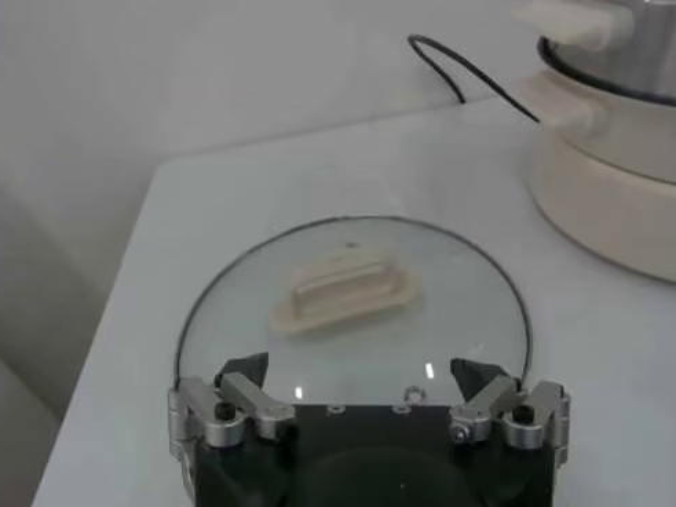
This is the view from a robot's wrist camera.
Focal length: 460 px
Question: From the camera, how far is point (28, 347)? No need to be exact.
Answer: 0.80 meters

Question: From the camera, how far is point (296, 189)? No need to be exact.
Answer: 0.54 meters

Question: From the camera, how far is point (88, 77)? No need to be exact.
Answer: 0.58 meters

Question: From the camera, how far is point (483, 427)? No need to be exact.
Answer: 0.15 meters

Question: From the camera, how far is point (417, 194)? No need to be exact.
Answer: 0.50 meters

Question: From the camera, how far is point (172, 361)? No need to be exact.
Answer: 0.37 meters

